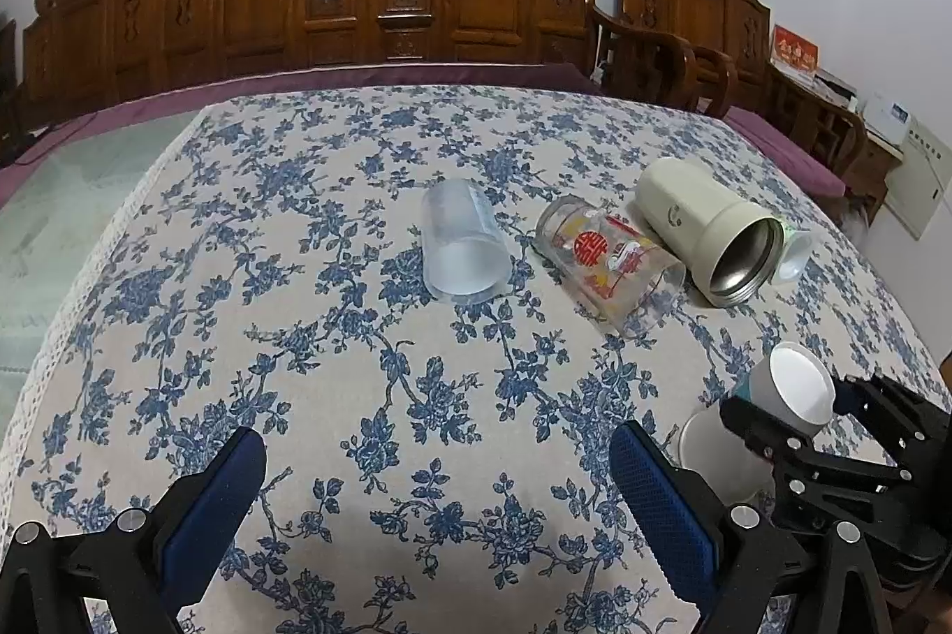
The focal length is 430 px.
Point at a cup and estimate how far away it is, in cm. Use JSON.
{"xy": [468, 265], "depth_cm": 29.2}
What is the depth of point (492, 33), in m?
1.118
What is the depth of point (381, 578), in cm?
17.6
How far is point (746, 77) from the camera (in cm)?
116.3
